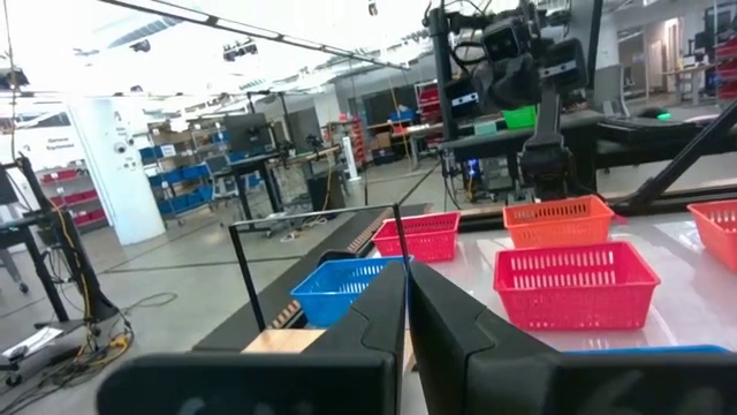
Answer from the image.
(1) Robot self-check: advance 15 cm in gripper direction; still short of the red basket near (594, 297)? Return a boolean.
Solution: True
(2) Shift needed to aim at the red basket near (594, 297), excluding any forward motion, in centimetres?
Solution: 19.4 cm to the right and 13.6 cm down.
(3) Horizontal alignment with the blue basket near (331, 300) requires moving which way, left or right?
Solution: Left.
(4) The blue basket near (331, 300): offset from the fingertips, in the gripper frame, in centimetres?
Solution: 6.1 cm to the left, 20.0 cm down and 29.1 cm forward.
